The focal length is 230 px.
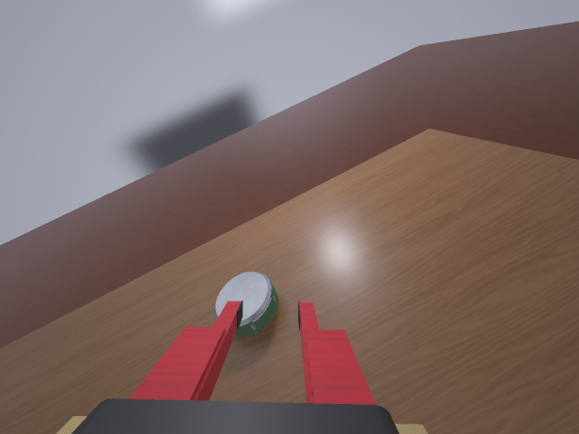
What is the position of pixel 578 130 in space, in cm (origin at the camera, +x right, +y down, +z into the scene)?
(178.4, -53.7, 147.2)

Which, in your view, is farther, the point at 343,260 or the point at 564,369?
the point at 343,260

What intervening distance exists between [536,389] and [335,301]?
0.593 feet

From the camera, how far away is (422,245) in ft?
1.062

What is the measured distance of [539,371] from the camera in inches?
7.74

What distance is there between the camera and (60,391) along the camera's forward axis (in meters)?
0.337

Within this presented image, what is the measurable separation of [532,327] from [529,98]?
8.726 ft

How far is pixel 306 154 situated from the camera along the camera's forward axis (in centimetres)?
256.8

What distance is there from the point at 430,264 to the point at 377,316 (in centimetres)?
9.8

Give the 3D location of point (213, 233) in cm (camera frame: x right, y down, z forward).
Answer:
(-64.4, 14.0, 197.2)

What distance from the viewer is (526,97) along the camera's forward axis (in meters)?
1.958

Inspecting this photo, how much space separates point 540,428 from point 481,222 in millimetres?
222

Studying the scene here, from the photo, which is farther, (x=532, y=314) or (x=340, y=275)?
(x=340, y=275)

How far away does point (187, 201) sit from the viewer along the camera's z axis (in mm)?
2692

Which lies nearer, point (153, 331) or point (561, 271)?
point (561, 271)

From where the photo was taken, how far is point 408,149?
0.521m

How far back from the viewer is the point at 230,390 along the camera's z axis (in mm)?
263
